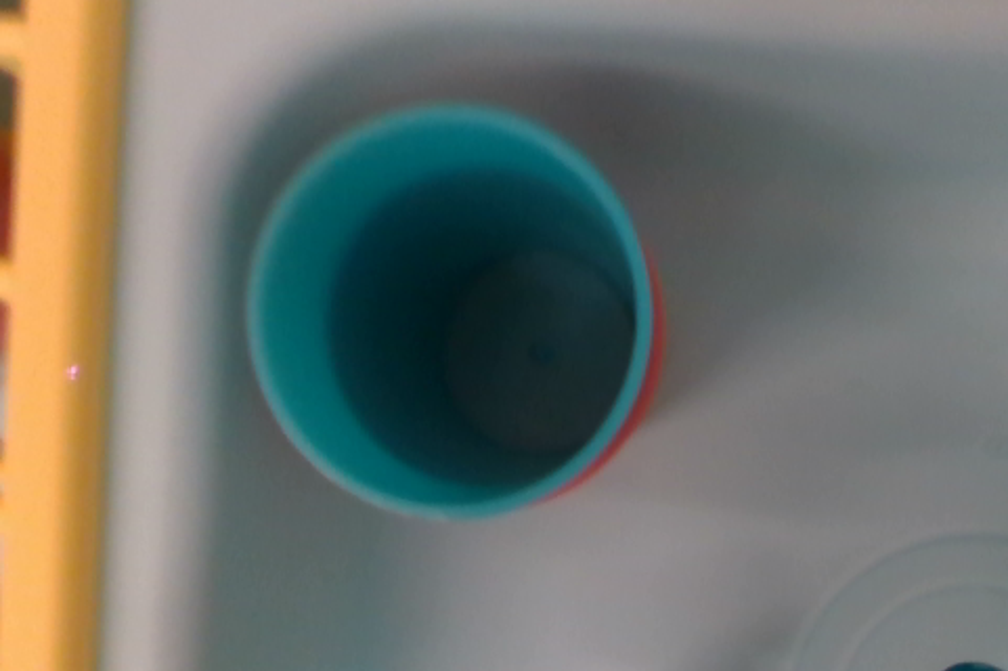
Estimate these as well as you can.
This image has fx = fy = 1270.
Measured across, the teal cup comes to 4.1 cm.
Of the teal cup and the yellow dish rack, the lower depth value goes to the yellow dish rack.
